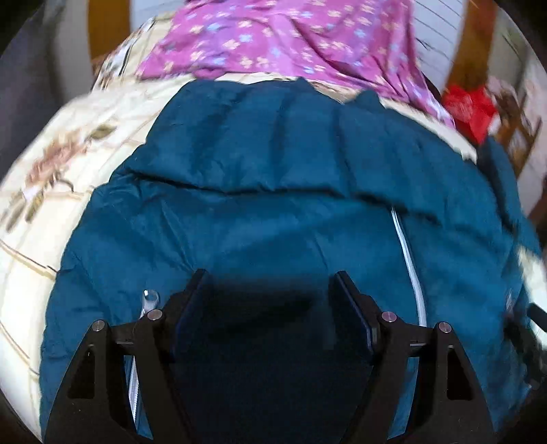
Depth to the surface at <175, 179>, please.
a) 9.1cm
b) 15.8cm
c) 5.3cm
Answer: b) 15.8cm
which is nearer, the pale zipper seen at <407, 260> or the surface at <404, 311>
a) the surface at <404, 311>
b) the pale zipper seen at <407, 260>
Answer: a) the surface at <404, 311>
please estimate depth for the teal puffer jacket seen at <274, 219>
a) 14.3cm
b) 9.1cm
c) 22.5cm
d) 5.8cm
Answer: a) 14.3cm
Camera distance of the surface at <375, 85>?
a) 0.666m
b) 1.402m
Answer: a) 0.666m
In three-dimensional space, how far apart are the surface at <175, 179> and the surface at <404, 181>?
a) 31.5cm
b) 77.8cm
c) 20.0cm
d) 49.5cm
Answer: c) 20.0cm
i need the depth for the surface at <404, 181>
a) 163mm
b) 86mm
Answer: a) 163mm
